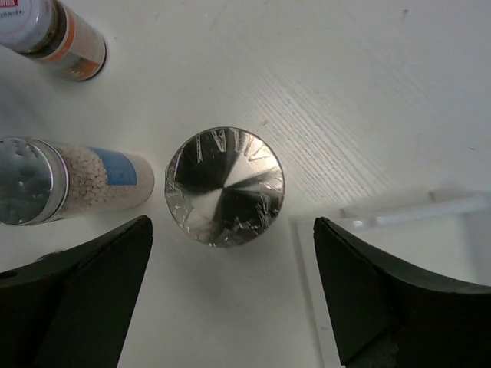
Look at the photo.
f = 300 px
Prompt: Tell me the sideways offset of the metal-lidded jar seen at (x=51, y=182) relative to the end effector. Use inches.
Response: From here, 5 inches left.

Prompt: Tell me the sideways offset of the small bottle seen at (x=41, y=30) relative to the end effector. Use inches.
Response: From here, 6 inches left.

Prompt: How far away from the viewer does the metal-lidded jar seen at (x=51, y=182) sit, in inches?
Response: 7 inches, roughly.

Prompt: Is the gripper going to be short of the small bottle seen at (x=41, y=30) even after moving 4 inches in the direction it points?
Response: Yep

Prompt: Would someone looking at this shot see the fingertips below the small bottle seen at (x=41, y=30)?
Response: Yep.

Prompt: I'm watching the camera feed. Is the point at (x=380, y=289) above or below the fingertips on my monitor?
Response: The point at (x=380, y=289) appears below the fingertips in the image.

